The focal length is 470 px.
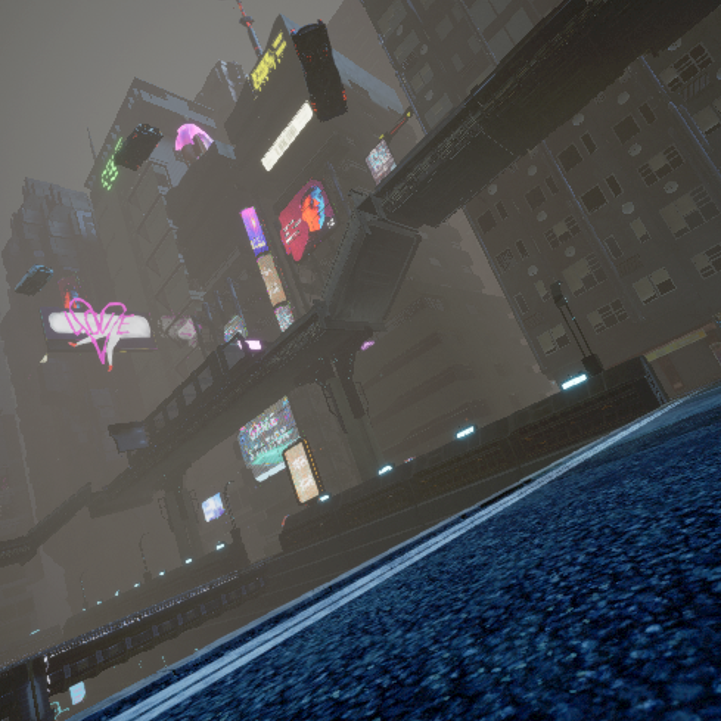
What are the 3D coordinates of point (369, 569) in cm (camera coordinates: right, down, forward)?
(8, 182, 402)

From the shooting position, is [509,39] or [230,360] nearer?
[509,39]

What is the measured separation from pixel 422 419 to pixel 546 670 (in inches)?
1375

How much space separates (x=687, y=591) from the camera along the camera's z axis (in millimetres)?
1042

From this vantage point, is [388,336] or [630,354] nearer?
[630,354]

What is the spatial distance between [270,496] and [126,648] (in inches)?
956

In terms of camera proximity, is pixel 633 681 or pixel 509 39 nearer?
pixel 633 681

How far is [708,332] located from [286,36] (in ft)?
142

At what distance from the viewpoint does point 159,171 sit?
247 ft

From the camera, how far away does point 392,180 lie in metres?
23.8

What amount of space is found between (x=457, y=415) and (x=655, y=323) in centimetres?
1461

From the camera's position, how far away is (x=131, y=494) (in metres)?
51.6

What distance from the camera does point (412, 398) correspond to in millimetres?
37707

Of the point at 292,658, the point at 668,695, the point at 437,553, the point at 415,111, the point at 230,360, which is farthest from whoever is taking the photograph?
the point at 230,360

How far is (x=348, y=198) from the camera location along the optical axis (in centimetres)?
3949

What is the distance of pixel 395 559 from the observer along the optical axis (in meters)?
4.10

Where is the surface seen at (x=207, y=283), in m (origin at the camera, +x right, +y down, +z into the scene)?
(-18.02, -8.98, 57.94)

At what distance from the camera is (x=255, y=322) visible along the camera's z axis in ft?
169

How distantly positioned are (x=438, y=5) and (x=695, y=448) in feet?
135

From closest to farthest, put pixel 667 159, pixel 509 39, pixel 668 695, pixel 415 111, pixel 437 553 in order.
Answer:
1. pixel 668 695
2. pixel 437 553
3. pixel 667 159
4. pixel 509 39
5. pixel 415 111

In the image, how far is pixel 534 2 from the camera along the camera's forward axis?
97.5 feet

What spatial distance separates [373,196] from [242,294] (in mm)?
31198

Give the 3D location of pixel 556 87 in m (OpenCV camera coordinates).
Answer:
(8.60, -11.87, 20.39)
